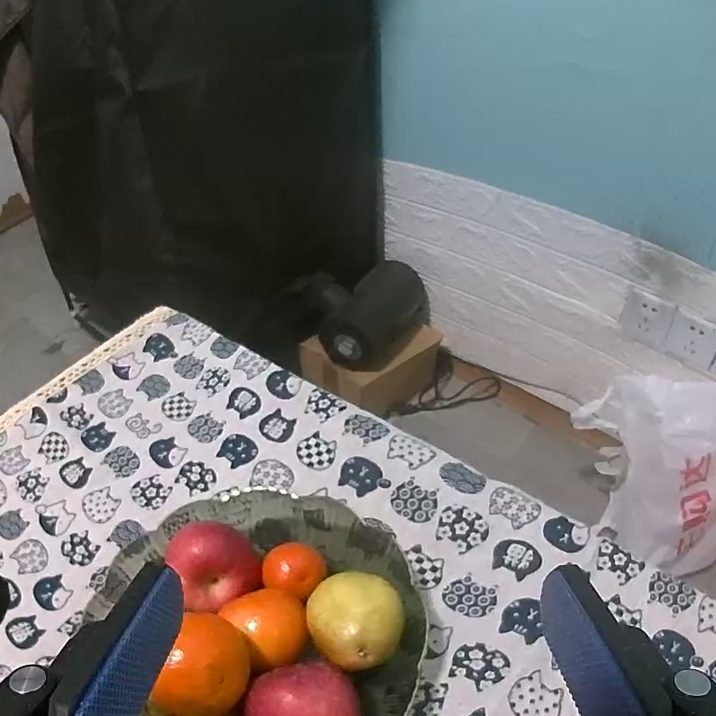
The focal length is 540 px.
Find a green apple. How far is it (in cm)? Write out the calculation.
Pixel: (353, 609)
Endpoints: (307, 620), (403, 620)
Size in the image = 403 - 307 = 96 px
True size ≈ 6.0 cm
Depth = focal length × true size / size in the image = 540 × 6.0 / 96 = 33.8 cm
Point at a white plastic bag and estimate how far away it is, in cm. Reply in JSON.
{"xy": [691, 437], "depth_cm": 65.7}
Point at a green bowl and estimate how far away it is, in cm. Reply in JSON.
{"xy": [272, 520], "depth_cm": 45.4}
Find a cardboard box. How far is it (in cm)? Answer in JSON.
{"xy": [383, 386], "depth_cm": 99.4}
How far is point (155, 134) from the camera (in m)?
0.578
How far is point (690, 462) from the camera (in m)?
0.656
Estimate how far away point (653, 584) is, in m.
0.360
